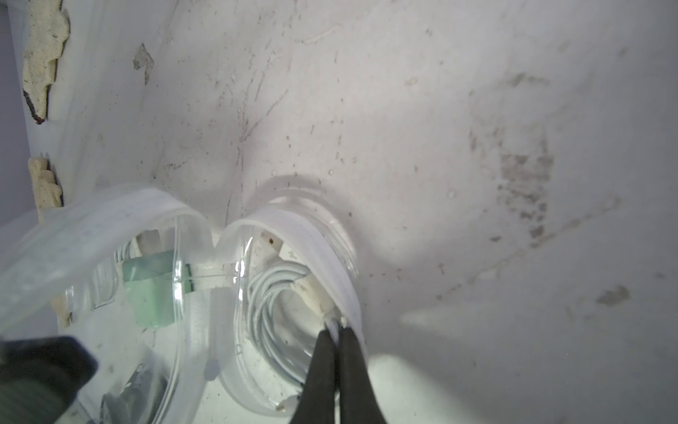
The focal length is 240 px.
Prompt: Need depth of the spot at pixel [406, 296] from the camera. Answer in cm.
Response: 9.2 centimetres.

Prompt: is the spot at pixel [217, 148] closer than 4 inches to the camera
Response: No.

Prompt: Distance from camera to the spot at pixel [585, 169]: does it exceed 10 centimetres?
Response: No.

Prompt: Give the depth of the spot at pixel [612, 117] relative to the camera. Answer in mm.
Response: 60 millimetres.

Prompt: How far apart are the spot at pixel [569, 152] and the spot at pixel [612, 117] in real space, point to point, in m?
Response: 0.011 metres.

